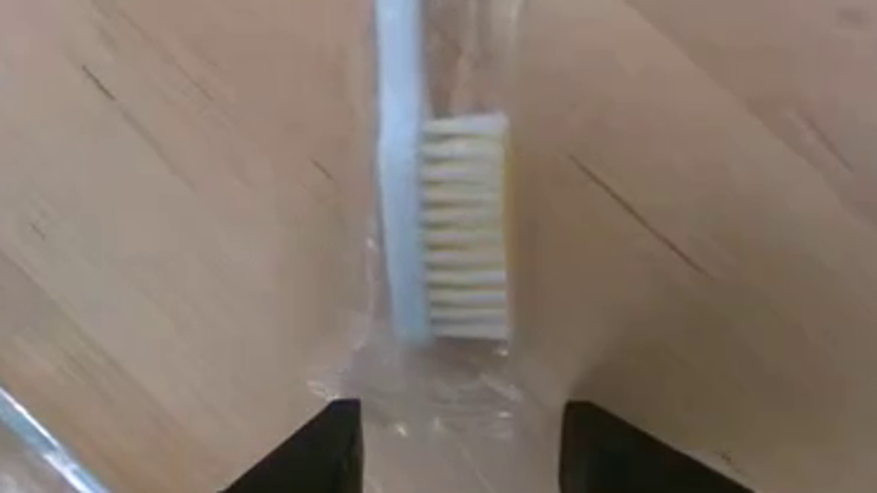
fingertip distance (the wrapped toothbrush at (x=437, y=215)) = 0.032 m.
